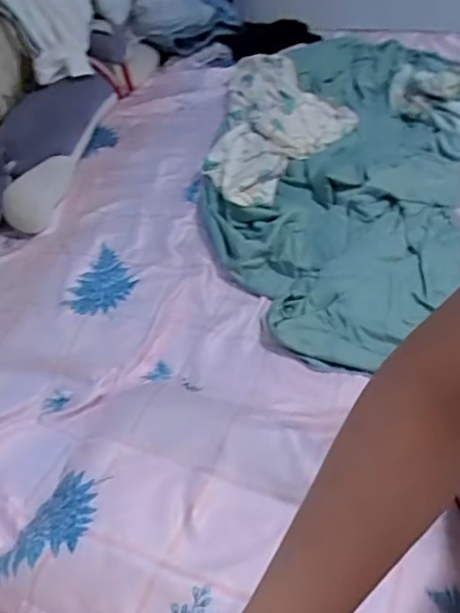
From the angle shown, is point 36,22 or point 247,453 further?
point 36,22

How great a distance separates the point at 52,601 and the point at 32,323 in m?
0.650

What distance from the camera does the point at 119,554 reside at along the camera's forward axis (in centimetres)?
82.9

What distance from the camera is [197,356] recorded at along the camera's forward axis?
119.5cm

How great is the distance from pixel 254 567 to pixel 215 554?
2.46 inches

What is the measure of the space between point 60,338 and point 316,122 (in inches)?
41.20

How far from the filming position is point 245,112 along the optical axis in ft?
5.881

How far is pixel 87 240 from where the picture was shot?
1.497 meters

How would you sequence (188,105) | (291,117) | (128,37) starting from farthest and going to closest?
(128,37) > (188,105) > (291,117)

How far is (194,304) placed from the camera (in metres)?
1.289

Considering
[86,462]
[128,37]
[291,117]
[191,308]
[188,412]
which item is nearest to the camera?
[86,462]

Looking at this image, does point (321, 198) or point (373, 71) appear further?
point (373, 71)

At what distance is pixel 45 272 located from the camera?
1434mm

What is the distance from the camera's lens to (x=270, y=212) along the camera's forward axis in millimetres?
1450

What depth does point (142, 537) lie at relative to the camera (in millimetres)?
849

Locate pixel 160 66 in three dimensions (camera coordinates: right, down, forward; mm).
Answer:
(-274, -951, 2231)

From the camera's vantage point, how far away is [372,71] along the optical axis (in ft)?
6.270

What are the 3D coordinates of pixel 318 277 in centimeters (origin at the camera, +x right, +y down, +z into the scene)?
(20.5, -6.8, 129.0)

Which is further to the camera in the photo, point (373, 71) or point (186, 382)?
point (373, 71)

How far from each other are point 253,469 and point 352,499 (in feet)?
2.126

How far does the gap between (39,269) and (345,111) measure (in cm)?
108.7

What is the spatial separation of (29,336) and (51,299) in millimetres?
117

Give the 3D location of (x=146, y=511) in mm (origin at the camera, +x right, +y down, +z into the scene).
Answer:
(-128, 316, 879)
